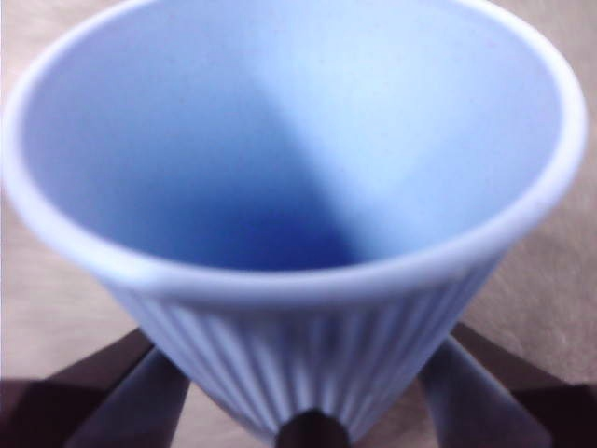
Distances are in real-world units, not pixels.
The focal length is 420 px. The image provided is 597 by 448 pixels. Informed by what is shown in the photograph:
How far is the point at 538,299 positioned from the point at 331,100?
0.414 ft

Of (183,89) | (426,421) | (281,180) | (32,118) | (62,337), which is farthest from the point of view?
(62,337)

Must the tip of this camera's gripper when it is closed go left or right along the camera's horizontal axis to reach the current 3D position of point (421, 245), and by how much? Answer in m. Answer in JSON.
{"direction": "right", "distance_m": 0.028}

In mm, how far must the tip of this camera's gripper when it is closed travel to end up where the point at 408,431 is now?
61

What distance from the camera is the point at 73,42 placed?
7.2 centimetres

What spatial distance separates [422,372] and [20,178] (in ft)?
0.335

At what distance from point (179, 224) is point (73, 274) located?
0.495 ft

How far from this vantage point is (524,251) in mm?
183

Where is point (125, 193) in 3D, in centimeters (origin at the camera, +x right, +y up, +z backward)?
(-3.6, 0.6, -8.4)

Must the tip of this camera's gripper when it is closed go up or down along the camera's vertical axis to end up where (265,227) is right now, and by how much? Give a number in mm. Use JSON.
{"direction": "up", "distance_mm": 25}

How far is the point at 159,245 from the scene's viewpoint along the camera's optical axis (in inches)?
3.80

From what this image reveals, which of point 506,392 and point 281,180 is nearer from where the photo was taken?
point 506,392

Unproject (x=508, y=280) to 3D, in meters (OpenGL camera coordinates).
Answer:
(0.084, -0.024, -0.176)

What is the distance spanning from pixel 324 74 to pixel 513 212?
0.060 meters

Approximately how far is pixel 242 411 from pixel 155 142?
0.058 m

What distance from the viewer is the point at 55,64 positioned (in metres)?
0.069

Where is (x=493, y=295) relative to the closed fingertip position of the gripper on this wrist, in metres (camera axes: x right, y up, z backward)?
(0.077, -0.004, -0.039)

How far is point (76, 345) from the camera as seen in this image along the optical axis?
0.635ft

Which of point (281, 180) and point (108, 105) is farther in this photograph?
point (281, 180)

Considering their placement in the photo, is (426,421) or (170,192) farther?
(426,421)

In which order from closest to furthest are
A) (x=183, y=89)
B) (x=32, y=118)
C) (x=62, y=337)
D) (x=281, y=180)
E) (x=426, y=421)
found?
1. (x=32, y=118)
2. (x=183, y=89)
3. (x=281, y=180)
4. (x=426, y=421)
5. (x=62, y=337)

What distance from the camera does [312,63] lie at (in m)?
0.095

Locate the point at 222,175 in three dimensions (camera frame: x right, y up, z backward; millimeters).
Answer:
(-21, 12, -107)

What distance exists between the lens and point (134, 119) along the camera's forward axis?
8.5 centimetres

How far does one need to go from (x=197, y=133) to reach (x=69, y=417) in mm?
61

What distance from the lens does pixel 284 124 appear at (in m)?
0.105

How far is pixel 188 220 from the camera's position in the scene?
10.5 cm
